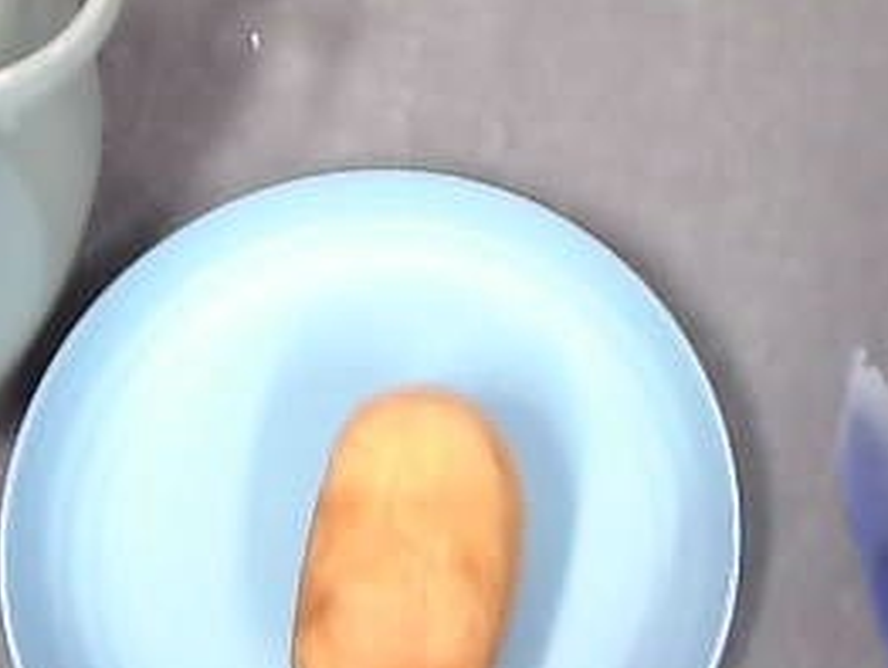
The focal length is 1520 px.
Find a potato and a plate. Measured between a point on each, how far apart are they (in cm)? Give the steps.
Potato: at (408, 571), depth ≈ 36.8 cm
Plate: at (150, 489), depth ≈ 44.1 cm
Gap across the image ≈ 7.1 cm
Depth gap = 44.1 − 36.8 = 7.3 cm
Distance = √(gap across the image² + depth gap²) = √(7.1² + 7.3²) = 10.2 cm
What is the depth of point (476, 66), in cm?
50.5
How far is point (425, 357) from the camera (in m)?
0.45
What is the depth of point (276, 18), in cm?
52.6
